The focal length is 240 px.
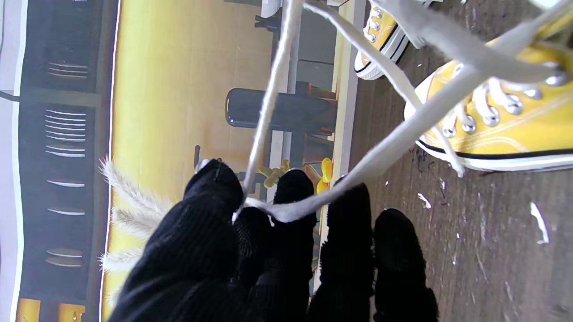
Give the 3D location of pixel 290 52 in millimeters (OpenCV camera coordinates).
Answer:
(27, -261, 524)

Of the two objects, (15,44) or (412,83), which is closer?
(412,83)

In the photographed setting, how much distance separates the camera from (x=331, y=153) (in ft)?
1.703

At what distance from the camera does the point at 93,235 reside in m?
0.523

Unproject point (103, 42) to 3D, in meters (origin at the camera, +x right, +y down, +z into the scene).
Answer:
(-0.358, -0.270, 0.497)

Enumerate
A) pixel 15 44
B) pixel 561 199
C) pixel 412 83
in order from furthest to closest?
pixel 15 44, pixel 412 83, pixel 561 199

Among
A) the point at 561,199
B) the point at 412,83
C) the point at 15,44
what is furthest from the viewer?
the point at 15,44

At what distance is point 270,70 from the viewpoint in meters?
0.523

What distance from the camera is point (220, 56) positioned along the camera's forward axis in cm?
51.6

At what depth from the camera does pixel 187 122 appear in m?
0.518

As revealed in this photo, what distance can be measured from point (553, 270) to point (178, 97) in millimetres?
568

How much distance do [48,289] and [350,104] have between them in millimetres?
755

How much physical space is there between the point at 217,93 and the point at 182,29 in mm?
148

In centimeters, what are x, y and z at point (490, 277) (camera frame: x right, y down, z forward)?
(14.4, 7.1, 16.3)

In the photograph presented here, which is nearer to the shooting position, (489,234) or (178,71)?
(489,234)

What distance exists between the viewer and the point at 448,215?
0.207 metres

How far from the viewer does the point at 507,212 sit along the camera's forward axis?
6.17 inches

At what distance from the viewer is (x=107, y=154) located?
0.515 metres

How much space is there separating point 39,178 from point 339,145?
0.635 meters

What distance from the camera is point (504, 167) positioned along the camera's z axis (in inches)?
5.38

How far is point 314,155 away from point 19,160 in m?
0.621

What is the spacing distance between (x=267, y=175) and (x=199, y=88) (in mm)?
233

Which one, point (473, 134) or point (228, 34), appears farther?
point (228, 34)
